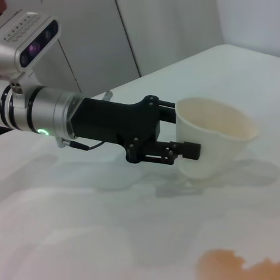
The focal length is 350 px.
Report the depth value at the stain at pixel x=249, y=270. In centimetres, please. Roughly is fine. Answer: Depth: 31 centimetres.
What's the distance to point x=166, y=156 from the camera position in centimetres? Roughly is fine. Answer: Its depth is about 37 centimetres.
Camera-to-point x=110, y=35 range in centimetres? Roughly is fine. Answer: Point x=110, y=35 sits about 174 centimetres away.
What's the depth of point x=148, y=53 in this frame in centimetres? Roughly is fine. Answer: The camera is 166 centimetres from point x=148, y=53.
